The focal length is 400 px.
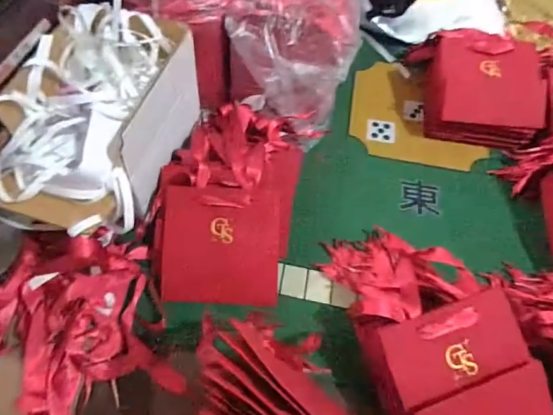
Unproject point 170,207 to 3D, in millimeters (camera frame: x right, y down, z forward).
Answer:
(-132, -1, 484)

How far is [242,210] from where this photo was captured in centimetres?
48.8

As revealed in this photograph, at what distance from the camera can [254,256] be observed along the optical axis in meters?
0.487

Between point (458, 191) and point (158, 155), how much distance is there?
0.429 meters

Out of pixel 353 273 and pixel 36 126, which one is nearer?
pixel 36 126

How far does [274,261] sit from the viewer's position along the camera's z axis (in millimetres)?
489

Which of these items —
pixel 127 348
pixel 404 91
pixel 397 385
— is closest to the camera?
pixel 397 385

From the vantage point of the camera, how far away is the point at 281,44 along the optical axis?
1.674 ft

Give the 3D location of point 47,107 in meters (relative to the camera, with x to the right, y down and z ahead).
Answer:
(-0.272, -0.119, 0.451)

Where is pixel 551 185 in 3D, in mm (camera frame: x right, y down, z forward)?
(368, -32, 562)

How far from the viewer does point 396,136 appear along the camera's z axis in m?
0.637

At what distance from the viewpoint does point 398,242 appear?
0.519 m

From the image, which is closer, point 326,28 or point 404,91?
point 326,28

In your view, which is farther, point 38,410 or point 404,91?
point 404,91

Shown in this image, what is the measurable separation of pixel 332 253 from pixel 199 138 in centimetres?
23.8

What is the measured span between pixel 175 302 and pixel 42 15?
1.195ft

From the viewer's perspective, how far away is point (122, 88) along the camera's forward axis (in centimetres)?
46.3

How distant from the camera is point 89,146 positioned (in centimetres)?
39.8

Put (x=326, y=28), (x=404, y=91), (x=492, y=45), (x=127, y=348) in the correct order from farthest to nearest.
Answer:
(x=404, y=91) > (x=492, y=45) > (x=326, y=28) > (x=127, y=348)

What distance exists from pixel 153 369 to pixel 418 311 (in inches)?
11.39

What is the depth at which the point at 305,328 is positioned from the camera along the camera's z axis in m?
0.486

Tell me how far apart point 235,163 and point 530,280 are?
1.241 feet
